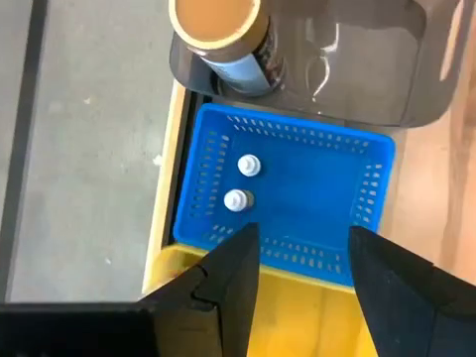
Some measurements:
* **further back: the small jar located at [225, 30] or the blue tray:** The blue tray
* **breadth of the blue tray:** 15.2 centimetres
